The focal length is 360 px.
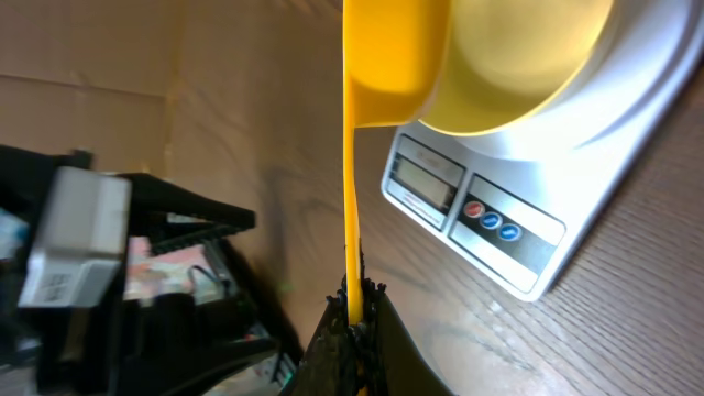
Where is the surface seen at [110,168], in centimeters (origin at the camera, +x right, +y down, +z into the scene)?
(-56.3, -6.5, 83.8)

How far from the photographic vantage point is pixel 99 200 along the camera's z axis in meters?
0.134

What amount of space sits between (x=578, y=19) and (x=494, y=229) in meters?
0.128

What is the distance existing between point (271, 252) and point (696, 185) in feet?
1.446

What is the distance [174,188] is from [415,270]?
7.97 inches

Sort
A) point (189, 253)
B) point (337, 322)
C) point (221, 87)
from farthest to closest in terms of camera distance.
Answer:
point (189, 253)
point (221, 87)
point (337, 322)

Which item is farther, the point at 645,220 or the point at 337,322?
the point at 645,220

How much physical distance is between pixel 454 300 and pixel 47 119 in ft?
2.771

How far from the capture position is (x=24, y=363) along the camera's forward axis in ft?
0.528

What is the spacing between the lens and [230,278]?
21.49 inches

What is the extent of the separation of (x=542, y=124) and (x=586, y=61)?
5.8 centimetres

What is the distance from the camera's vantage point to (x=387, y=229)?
336 mm

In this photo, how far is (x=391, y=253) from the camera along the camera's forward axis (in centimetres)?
33.3

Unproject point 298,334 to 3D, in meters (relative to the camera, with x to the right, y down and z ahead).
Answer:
(-0.064, 0.179, 0.460)

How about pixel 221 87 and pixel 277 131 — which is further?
pixel 221 87

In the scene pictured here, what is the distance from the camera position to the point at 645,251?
0.193 meters

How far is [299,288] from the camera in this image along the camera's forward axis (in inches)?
17.83

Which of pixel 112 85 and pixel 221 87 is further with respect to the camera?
pixel 112 85

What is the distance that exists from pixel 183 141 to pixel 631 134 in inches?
31.28

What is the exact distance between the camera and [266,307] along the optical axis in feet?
1.656

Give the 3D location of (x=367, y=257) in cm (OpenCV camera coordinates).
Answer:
(1.9, 6.1, 35.7)

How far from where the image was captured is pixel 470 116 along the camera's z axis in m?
0.202

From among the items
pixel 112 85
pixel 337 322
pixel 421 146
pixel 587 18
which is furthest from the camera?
pixel 112 85
